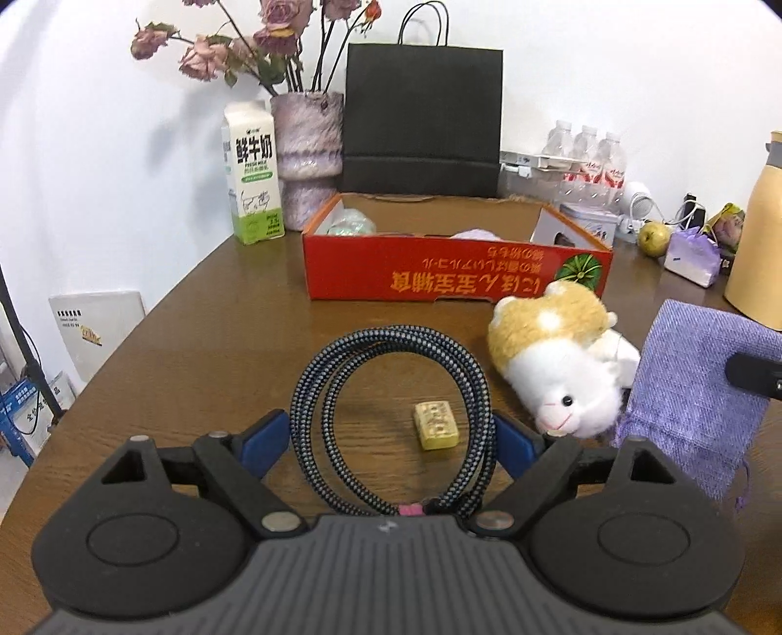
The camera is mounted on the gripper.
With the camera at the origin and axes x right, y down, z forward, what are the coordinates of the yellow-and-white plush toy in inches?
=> 3.9, 0.3, 9.0
